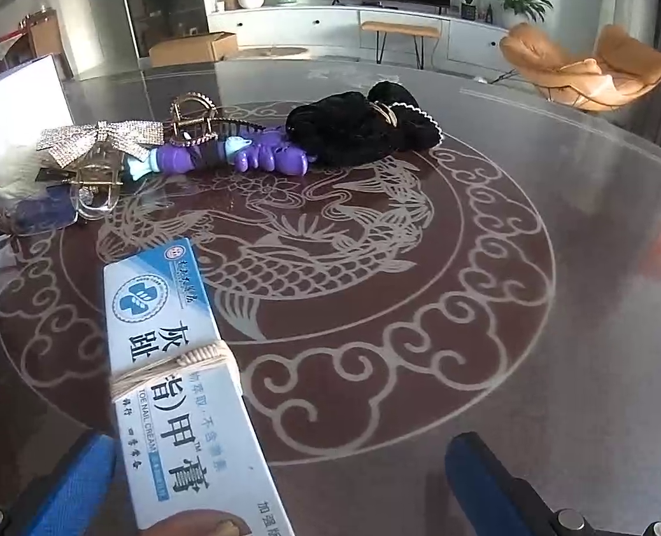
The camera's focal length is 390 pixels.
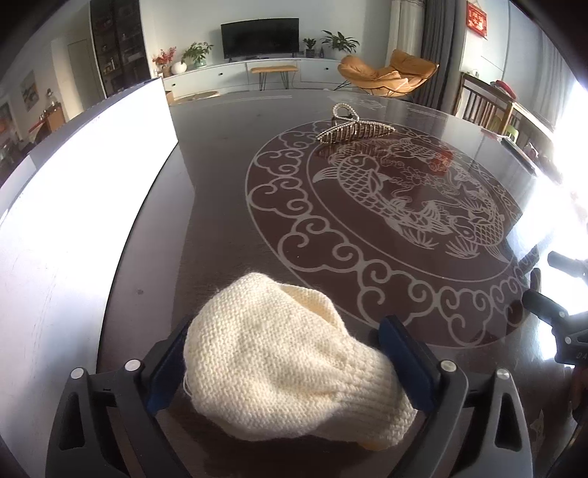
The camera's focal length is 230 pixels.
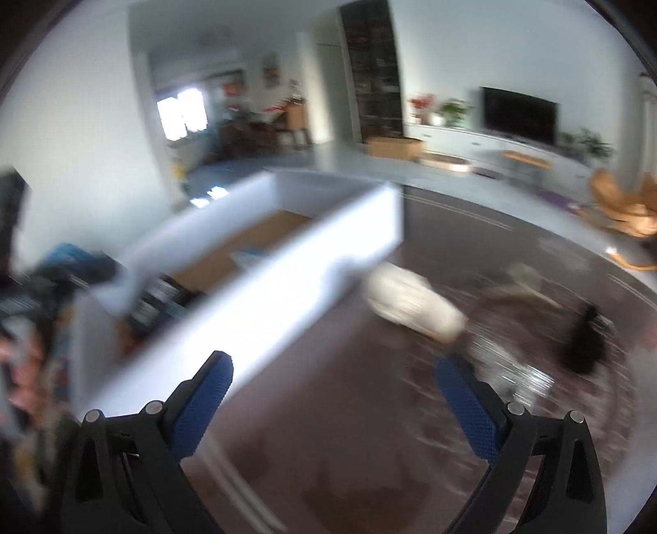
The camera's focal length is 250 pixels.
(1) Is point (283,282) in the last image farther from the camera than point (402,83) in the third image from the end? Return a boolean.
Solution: False
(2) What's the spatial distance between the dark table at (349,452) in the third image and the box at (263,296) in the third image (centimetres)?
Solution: 16.1
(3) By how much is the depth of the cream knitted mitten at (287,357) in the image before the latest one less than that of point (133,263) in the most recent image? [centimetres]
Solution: 28.2
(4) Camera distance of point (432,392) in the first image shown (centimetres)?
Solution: 13.8
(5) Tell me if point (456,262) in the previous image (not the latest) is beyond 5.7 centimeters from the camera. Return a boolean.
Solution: True
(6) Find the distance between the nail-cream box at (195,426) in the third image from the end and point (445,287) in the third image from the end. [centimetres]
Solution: 12.6
